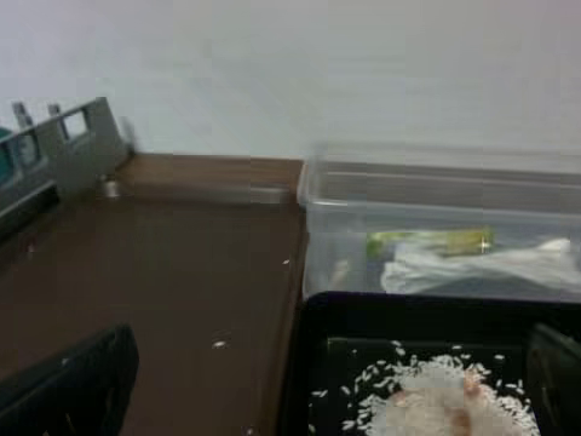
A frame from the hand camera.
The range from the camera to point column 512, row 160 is 553 millimeters.
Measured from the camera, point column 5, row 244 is 421 millimeters away.
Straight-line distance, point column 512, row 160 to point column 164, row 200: 493 millimeters.
